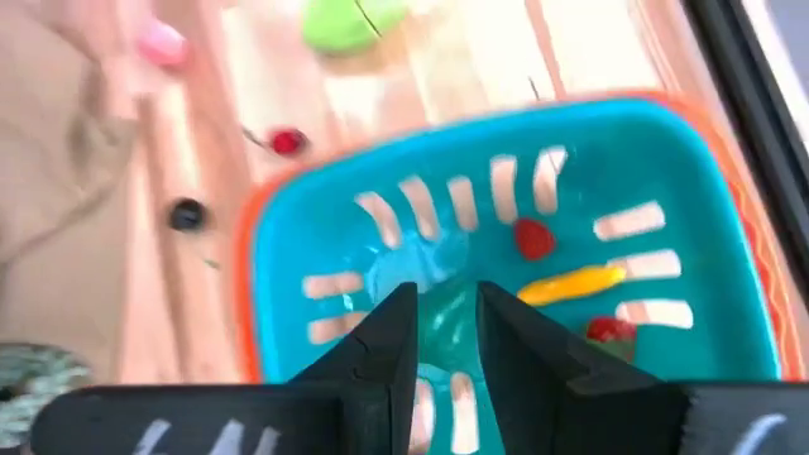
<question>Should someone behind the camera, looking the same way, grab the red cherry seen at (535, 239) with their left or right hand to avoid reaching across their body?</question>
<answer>right</answer>
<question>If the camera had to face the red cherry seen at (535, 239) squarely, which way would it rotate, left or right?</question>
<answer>right</answer>
